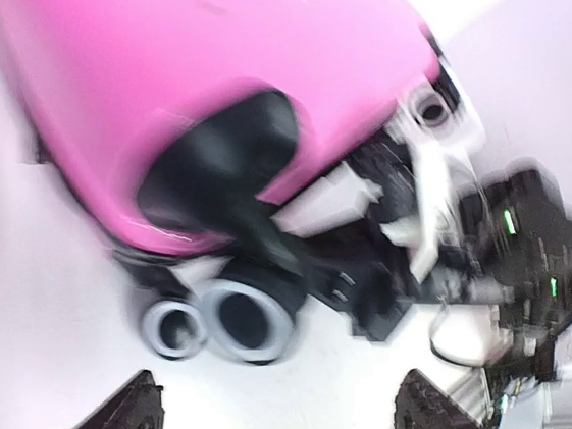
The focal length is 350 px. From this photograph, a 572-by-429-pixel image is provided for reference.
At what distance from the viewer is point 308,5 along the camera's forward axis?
20.1cm

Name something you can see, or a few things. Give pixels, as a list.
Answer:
- double wheel (220, 320)

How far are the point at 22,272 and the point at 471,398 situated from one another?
65.1 centimetres

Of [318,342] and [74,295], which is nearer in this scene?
[74,295]

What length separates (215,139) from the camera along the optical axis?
15.3 centimetres

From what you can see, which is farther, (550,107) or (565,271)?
(550,107)

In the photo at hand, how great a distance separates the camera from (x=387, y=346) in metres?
0.429

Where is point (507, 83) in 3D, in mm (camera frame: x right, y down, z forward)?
(535, -317, 685)

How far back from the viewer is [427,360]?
462 mm

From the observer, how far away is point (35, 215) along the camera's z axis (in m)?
0.268

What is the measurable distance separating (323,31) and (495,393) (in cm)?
64.9

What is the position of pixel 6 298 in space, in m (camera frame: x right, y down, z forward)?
(-0.245, 0.074, 0.232)

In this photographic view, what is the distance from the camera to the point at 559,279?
20.2 cm

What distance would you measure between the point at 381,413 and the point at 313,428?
109 mm

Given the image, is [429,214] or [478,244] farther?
[478,244]

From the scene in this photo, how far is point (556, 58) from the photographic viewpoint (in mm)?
568

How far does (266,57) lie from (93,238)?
0.774 feet

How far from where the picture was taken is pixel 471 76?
765mm
